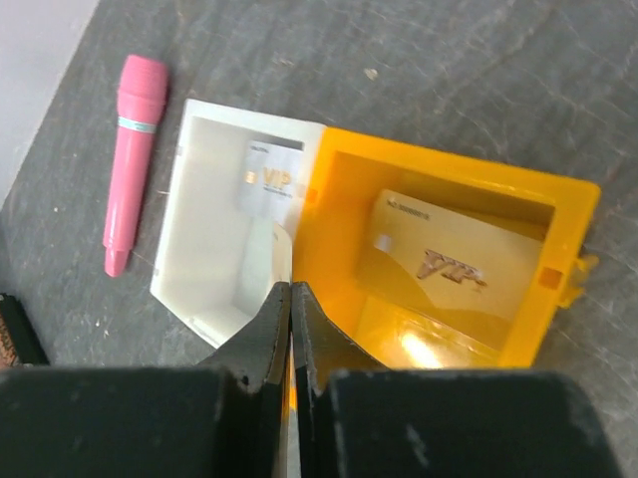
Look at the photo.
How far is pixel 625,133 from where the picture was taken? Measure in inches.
Around 8.1 inches.
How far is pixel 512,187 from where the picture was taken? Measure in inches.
Around 6.4 inches.
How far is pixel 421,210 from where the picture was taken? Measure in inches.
Around 8.8 inches.
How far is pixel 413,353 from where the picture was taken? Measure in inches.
Around 10.3 inches.
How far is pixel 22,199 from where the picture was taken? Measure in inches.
Around 27.6 inches.
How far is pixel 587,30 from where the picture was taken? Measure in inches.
Around 8.5 inches.
